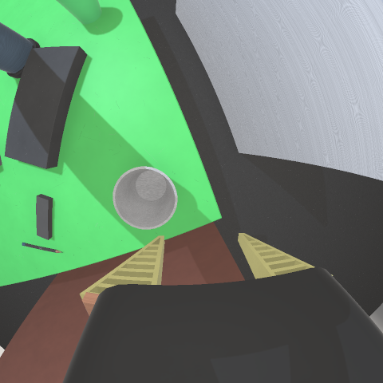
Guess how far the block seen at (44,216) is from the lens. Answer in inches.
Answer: 10.9in.
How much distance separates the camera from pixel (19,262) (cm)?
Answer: 30.9cm.
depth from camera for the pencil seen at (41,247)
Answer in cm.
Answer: 30.1cm.
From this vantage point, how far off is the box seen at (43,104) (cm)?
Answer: 21.4cm.
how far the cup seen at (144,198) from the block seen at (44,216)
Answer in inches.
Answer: 8.1in.
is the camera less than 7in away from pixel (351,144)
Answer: No.
